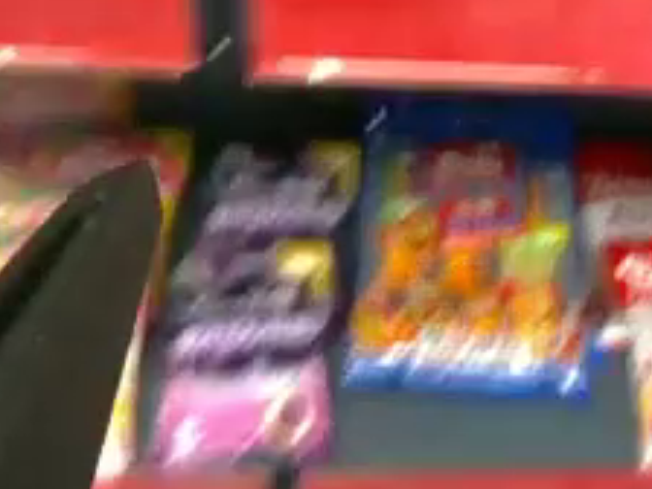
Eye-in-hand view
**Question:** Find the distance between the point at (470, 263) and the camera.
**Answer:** 64.0cm.

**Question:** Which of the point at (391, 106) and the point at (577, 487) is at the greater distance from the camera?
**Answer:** The point at (391, 106).

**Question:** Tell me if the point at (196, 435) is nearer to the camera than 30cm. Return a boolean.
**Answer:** False

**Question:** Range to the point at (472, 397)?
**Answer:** 61.4cm.

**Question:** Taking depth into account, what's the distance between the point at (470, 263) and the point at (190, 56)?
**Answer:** 38.9cm.

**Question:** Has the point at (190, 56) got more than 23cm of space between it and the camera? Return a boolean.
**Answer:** True

